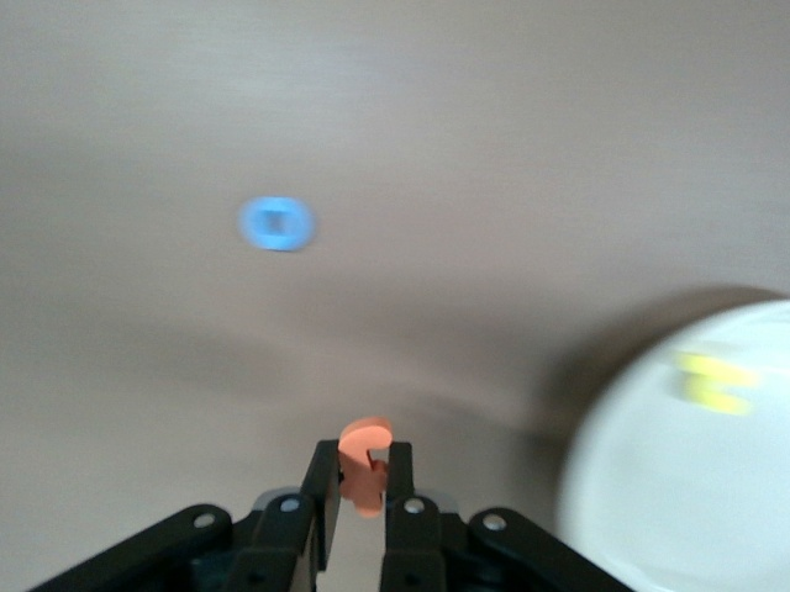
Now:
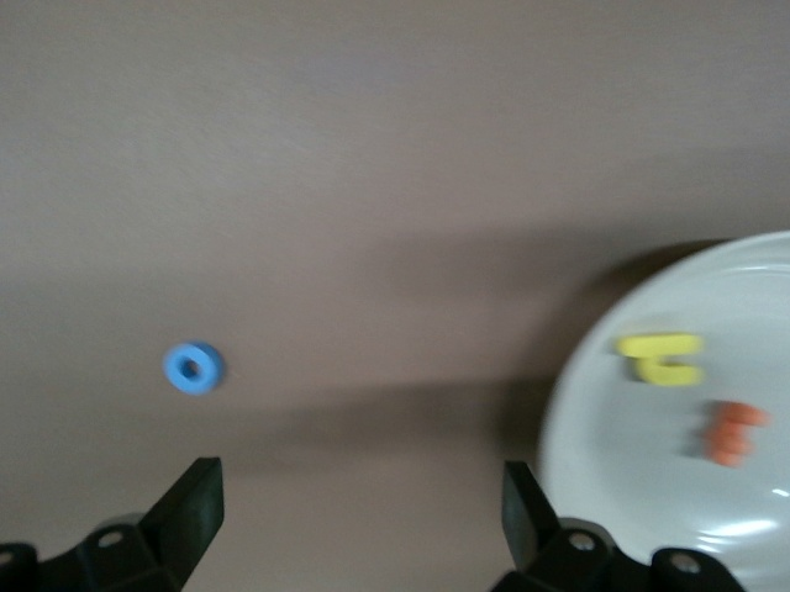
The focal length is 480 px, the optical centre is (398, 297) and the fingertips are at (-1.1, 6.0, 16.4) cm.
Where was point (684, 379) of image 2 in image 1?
[730, 407]
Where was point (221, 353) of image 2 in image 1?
[312, 220]
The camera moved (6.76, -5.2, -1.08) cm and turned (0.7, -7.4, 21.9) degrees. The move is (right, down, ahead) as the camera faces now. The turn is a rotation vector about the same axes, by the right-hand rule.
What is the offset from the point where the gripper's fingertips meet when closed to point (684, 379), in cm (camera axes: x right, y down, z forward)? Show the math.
In image 1: (730, 407)
Lens distortion: small
Corrected for the turn = (730, 407) rotated by (-0.7, 7.4, -21.9) degrees = (852, 266)
Disparity in x = 852 - 684 = 168 px
Pixels from centre = 852 - 398 = 454 px
Depth = (focal length × move right - pixels from centre × move ahead) / disparity = (480 × 6.76 - 454 × (-1.08)) / 168 = (3244.8 - (-490.32)) / 168 = 3735.12 / 168 = 22.2 cm
Right of the camera ≈ 13.4 cm
Down from the camera ≈ 3.8 cm
From the fingertips = (right, down, depth) - fingertips = (13.4, 3.8, 22.2) - (-1.1, 6.0, 16.4) = (14.5, -2.2, 5.8) cm
Would the fingertips close on that exact spot? no
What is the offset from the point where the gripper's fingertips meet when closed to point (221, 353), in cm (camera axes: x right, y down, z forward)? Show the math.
In image 1: (312, 220)
Lens distortion: small
Corrected for the turn = (312, 220) rotated by (-0.7, 7.4, -21.9) degrees = (353, 252)
Disparity in x = 353 - 221 = 132 px
Pixels from centre = 353 - 398 = -45 px
Depth = (focal length × move right - pixels from centre × move ahead) / disparity = (480 × 6.76 - (-45) × (-1.08)) / 132 = (3244.8 - 48.6) / 132 = 3196.2 / 132 = 24.2 cm
Right of the camera = (x - centre x) × depth / focal length = (221 - 398) × 24.2 / 480 = -8.9 cm
Down from the camera = (y - centre y) × depth / focal length = (353 - 297) × 24.2 / 480 = 2.8 cm
From the fingertips = (right, down, depth) - fingertips = (-8.9, 2.8, 24.2) - (-1.1, 6.0, 16.4) = (-7.8, -3.2, 7.8) cm
Would the fingertips close on that exact spot? no
